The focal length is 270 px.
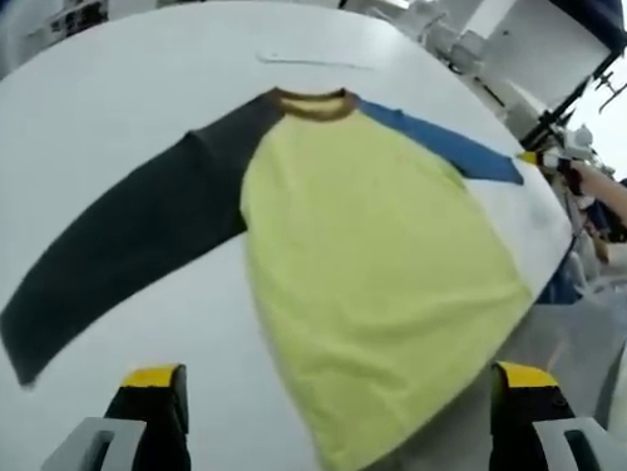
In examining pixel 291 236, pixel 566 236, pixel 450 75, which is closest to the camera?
pixel 291 236

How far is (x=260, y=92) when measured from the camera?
1.168 feet

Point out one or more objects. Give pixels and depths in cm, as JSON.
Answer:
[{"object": "shirt", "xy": [365, 261], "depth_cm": 25.4}]

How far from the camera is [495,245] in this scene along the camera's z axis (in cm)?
32.9

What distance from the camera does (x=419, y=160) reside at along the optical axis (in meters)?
0.366

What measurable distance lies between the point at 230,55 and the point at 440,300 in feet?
1.728

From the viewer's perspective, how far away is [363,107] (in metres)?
0.396

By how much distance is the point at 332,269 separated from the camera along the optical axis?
240mm

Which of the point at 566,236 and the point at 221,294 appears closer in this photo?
the point at 221,294

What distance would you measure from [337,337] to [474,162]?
42.3cm

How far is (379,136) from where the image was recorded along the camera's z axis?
36.6 centimetres

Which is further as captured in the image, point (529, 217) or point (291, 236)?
point (529, 217)

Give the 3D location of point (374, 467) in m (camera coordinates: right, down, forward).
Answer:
(0.049, 0.205, 0.165)

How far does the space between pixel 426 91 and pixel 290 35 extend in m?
0.360

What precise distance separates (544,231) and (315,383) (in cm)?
56.5

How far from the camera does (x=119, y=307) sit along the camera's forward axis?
0.175 m

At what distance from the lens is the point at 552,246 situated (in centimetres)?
40.2

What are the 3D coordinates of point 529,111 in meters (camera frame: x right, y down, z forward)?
(1.701, -1.066, 1.444)
